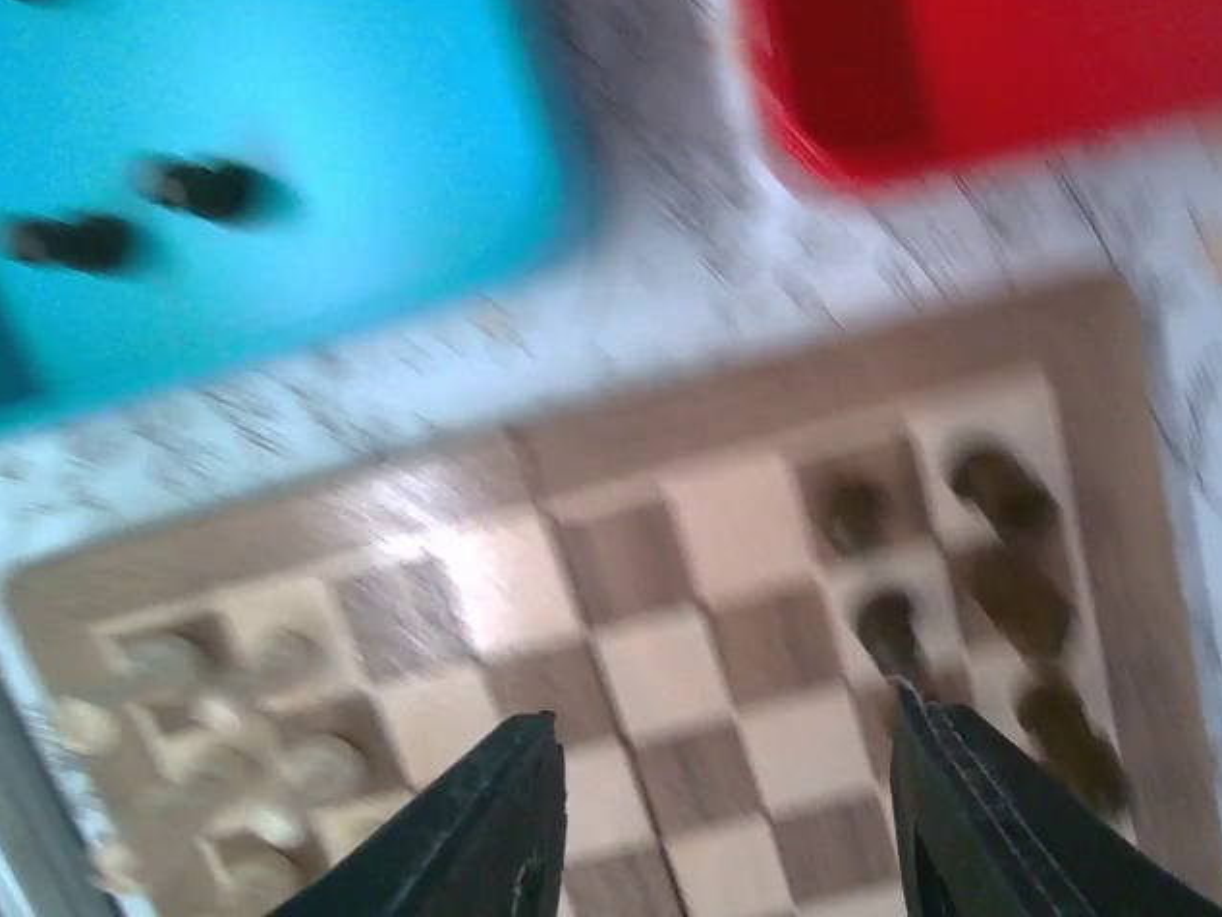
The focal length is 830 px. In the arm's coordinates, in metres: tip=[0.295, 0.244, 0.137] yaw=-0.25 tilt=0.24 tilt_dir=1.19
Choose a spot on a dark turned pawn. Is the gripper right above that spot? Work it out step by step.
Dark turned pawn: at (83, 242)
Spot straight below the gripper: (735, 513)
Offset right in the image ≈ -0.155 m
Offset up in the image ≈ 0.066 m
Image right, in the arm's axes = (cos(yaw), sin(yaw)) = (cos(-0.25), sin(-0.25)) = (0.969, -0.247)
Image up, in the arm's axes = (-sin(yaw), cos(yaw)) = (0.247, 0.969)
Move = offset right × image right + offset up × image up = -0.155 × (0.969, -0.247) + 0.066 × (0.247, 0.969) = (-0.134, 0.102) m
New position = tip + move = (0.295, 0.244) + (-0.134, 0.102) = (0.161, 0.346) m
Length of the move = √((-0.134)² + 0.102²) = 0.168 m
Lined up (within 0.02 m)? 0.168 ≥ 0.02, so no
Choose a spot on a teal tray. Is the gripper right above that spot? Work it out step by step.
Teal tray: at (379, 95)
Spot straight below the gripper: (735, 513)
Offset right in the image ≈ -0.085 m
Offset up in the image ≈ 0.100 m
Image right, in the arm's axes = (cos(yaw), sin(yaw)) = (cos(-0.25), sin(-0.25)) = (0.969, -0.247)
Image up, in the arm's axes = (-sin(yaw), cos(yaw)) = (0.247, 0.969)
Move = offset right × image right + offset up × image up = -0.085 × (0.969, -0.247) + 0.100 × (0.247, 0.969) = (-0.058, 0.118) m
New position = tip + move = (0.295, 0.244) + (-0.058, 0.118) = (0.237, 0.362) m
Length of the move = √((-0.058)² + 0.118²) = 0.131 m
Lined up (within 0.02 m)? 0.131 ≥ 0.02, so no
